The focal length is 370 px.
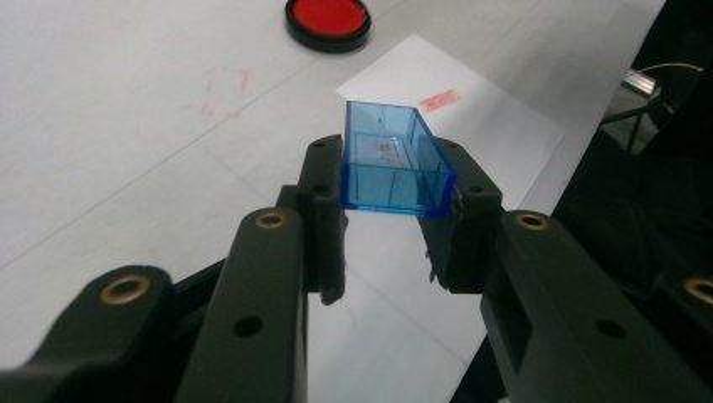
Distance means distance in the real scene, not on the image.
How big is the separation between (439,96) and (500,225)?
0.716ft

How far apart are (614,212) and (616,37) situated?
0.23 m

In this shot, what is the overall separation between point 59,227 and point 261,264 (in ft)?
0.58

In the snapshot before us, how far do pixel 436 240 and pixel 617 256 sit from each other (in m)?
0.20

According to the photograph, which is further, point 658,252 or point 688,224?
point 688,224

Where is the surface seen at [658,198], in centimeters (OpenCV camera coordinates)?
(24.0, -0.2, 28.8)

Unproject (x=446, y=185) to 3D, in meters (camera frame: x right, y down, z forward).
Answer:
(0.021, -0.004, 0.086)

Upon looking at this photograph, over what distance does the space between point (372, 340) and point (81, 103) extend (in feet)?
0.73

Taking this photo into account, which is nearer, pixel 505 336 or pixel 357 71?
pixel 505 336

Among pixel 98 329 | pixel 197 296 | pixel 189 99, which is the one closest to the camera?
pixel 98 329

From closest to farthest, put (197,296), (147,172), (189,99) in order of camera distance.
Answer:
(197,296) → (147,172) → (189,99)

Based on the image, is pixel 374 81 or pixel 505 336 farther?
pixel 374 81

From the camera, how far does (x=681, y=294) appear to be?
2.41 inches

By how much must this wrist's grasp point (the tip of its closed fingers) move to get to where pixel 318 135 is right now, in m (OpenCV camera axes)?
(-0.030, -0.039, 0.133)

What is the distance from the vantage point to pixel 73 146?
20.7 centimetres

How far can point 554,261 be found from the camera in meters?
0.07

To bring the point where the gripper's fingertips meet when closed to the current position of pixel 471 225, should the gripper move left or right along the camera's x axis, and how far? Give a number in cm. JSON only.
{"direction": "right", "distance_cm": 2.2}

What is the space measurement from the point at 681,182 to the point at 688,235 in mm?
78

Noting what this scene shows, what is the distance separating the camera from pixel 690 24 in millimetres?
844

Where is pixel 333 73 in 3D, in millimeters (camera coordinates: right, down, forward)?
(-17, -96, 272)

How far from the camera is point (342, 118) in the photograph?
0.828ft

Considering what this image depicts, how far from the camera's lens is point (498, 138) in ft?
0.87

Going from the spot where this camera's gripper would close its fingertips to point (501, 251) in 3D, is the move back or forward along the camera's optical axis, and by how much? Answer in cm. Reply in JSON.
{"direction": "back", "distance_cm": 3.0}

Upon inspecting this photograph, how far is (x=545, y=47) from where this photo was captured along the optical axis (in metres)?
0.34

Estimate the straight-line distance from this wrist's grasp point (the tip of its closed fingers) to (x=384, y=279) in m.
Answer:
0.10

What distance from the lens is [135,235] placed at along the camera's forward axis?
187mm

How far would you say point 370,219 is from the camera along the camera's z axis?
0.21 m
